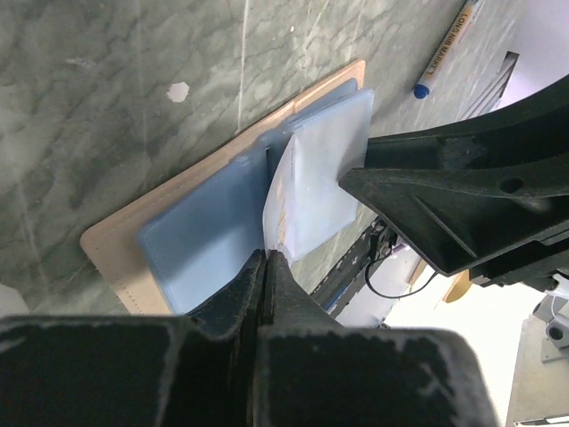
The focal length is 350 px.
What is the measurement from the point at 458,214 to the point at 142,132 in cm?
15.1

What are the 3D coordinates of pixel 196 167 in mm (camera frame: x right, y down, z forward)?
(-32, -17, 128)

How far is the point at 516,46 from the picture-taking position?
511 mm

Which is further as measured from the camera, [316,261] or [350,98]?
[316,261]

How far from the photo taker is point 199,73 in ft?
0.372

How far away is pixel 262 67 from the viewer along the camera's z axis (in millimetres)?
133

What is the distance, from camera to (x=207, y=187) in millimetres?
132

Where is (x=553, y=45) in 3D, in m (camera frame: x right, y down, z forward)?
(0.370, -0.232, 0.480)

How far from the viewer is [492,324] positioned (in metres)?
0.902

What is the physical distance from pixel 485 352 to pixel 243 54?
0.998m

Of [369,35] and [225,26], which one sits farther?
[369,35]

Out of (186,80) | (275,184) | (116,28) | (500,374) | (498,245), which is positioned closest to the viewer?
(116,28)

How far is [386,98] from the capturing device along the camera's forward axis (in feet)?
0.768

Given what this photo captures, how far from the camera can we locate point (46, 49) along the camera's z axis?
3.11 inches

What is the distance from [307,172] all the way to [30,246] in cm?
11.7

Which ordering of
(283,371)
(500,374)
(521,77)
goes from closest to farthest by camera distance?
1. (283,371)
2. (521,77)
3. (500,374)

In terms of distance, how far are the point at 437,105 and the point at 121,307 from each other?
0.316m

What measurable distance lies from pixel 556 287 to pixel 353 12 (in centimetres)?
32.9

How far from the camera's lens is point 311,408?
0.096 feet

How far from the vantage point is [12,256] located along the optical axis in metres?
0.095

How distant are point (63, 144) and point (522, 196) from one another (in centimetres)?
16.5

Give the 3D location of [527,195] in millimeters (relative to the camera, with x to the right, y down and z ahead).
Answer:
(100, -7, 143)

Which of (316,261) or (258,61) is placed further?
(316,261)
